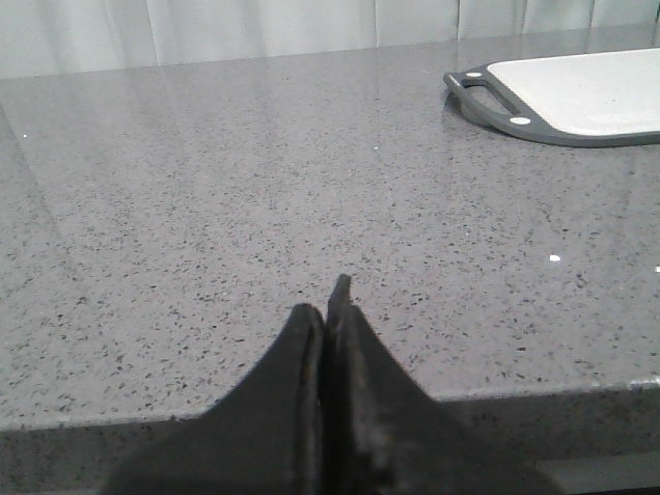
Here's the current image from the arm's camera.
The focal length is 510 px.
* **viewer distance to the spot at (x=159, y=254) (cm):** 28
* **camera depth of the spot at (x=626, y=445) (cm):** 19
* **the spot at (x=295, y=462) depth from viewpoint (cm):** 6
